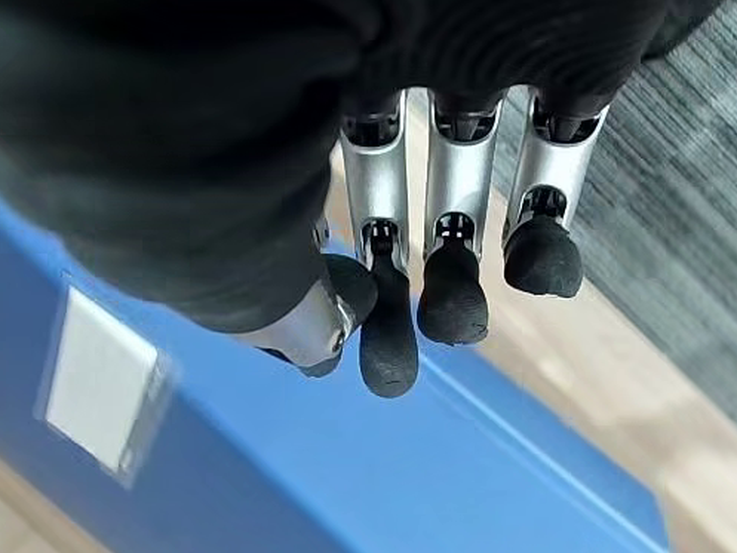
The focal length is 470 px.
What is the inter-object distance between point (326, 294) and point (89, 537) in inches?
14.20

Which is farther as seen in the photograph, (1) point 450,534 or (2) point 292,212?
(1) point 450,534

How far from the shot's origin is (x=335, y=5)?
0.050 m

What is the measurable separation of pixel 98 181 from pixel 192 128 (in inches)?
0.48

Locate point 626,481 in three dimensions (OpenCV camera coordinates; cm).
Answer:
(12.3, 9.8, 21.8)

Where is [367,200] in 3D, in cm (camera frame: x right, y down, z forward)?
(-0.1, -2.2, 14.0)

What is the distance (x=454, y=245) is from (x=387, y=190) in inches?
1.02

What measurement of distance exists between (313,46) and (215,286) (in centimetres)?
3.4

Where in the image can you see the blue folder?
[352,538]

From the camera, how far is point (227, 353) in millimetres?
212

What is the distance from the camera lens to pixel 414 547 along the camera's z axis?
0.732ft

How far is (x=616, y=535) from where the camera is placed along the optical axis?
0.186 metres

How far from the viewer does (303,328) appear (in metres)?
0.098

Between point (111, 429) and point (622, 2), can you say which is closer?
point (622, 2)

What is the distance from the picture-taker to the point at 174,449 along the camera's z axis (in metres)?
0.245

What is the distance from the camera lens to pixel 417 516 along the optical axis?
0.711ft

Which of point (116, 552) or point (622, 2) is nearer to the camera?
point (622, 2)

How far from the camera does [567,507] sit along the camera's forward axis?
18.9 centimetres
